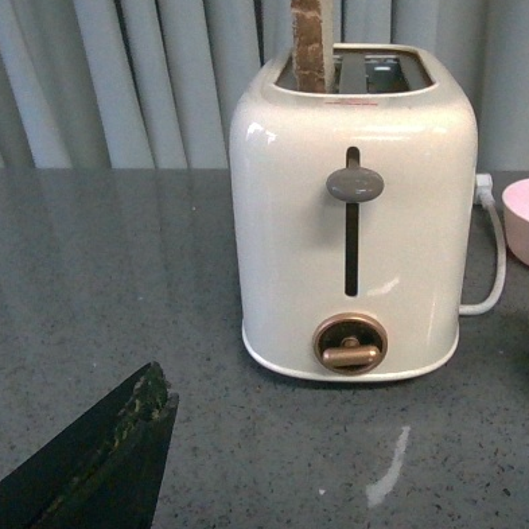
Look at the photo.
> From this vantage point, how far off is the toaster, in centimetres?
22.1 cm
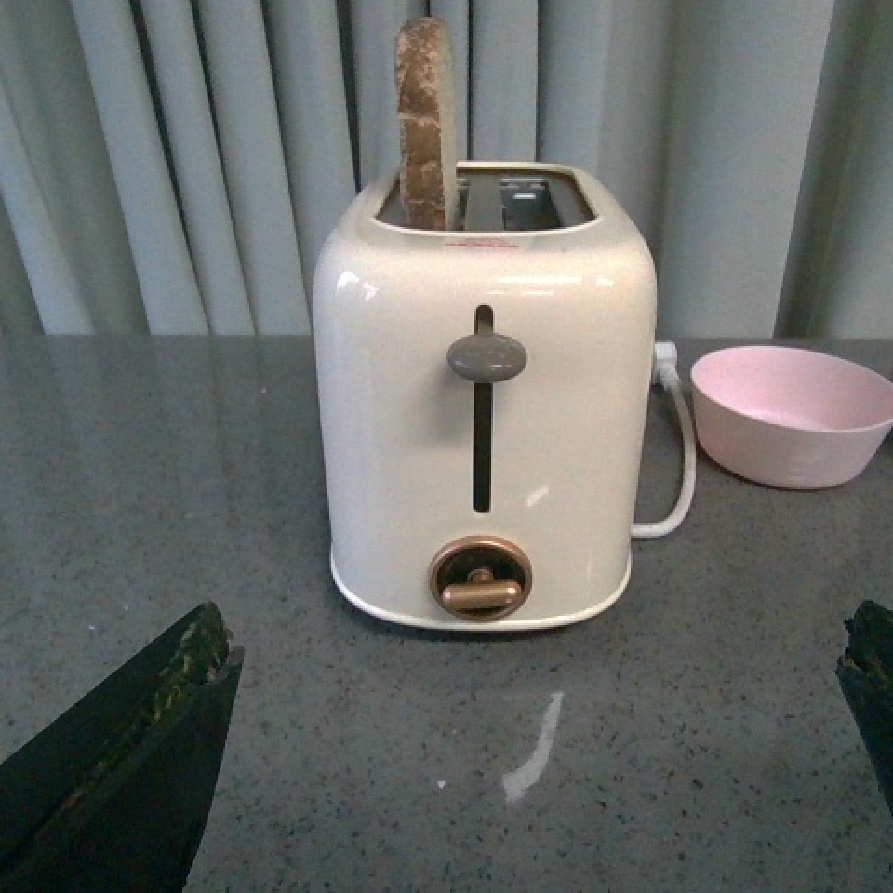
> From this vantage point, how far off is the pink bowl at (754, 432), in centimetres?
40.0 cm
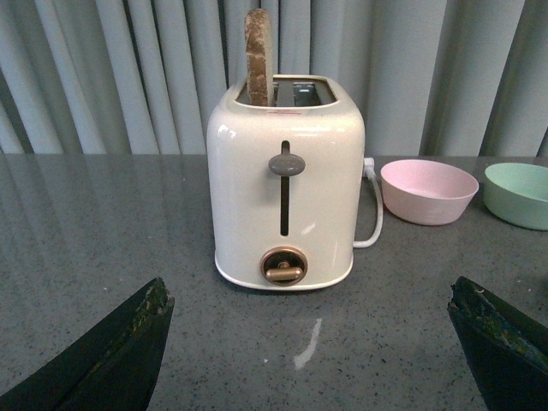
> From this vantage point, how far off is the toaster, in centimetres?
22.0 cm
